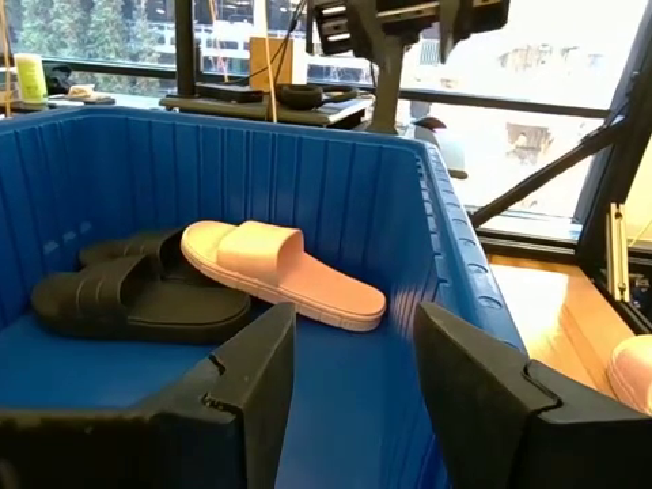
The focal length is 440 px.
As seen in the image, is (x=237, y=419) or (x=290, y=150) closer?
(x=237, y=419)

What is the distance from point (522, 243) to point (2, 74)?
242.6 cm

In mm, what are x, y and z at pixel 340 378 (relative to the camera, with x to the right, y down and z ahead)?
(14, 131, 430)

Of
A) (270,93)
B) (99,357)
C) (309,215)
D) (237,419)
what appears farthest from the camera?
(270,93)

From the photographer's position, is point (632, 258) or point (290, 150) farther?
point (632, 258)

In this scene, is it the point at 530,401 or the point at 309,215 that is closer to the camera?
the point at 530,401

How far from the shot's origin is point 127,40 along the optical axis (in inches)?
119.60

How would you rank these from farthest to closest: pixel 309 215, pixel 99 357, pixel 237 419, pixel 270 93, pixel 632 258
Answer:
pixel 270 93 > pixel 632 258 > pixel 309 215 > pixel 99 357 > pixel 237 419

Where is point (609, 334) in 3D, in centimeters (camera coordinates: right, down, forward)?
(36.6, 11.7, 56.9)

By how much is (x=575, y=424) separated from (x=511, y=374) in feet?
0.058

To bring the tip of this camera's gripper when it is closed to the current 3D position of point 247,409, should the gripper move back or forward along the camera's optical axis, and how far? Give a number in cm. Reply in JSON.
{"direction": "back", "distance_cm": 4.9}

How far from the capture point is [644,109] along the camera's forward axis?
0.644 metres

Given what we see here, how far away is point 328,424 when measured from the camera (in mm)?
372

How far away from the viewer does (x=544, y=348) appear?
0.521 metres

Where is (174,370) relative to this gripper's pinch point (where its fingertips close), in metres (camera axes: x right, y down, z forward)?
(-0.153, 0.100, 0.305)

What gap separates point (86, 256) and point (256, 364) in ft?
1.827

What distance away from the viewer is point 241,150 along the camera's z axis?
0.552 m

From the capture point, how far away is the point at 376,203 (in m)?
0.549

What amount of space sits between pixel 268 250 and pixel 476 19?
320 mm

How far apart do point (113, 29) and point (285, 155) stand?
10.443 feet

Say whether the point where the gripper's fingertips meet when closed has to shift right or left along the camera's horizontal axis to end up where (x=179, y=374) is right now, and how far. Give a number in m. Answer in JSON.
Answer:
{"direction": "left", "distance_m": 0.146}

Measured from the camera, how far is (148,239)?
0.541m

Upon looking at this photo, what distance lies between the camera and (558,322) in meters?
0.584

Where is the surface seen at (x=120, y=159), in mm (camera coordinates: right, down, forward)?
(-274, -113, 578)

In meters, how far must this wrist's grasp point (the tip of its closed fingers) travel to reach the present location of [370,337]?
0.403

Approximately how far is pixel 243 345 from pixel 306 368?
1.222ft

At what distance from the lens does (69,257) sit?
1.785ft
